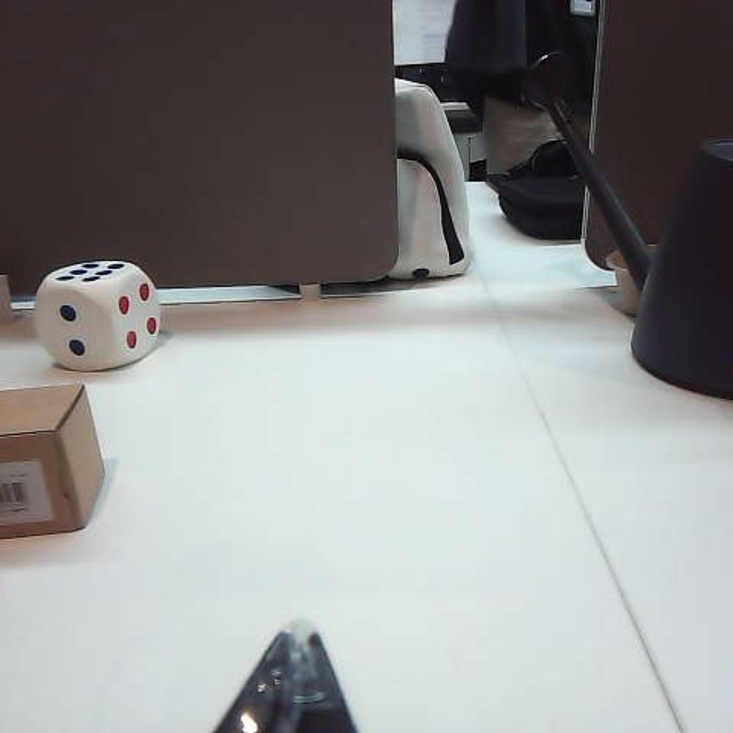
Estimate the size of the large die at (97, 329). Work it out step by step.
Real span ≈ 10.4 cm
Opposite edges: (97, 261), (97, 370)
Span in the image = 370 - 261 = 109 px
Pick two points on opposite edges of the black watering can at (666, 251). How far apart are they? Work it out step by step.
Real span ≈ 16.4 cm
Opposite edges: (632, 338), (711, 139)
Span in the image = √((711 - 632)² + (338 - 139)²) = 214 px
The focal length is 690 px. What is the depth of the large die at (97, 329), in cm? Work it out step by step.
Distance from the camera = focal length × real span / span in the image = 690 × 10.4 / 109 = 65.8 cm
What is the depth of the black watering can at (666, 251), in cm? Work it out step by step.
Distance from the camera = focal length × real span / span in the image = 690 × 16.4 / 214 = 52.9 cm
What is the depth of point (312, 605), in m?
0.34
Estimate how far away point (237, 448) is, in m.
0.49
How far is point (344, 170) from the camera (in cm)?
72.4
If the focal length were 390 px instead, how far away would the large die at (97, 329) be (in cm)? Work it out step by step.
Distance from the camera = focal length × real span / span in the image = 390 × 10.4 / 109 = 37.2 cm
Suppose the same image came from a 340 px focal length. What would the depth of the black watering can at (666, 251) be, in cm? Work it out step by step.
Distance from the camera = focal length × real span / span in the image = 340 × 16.4 / 214 = 26.1 cm
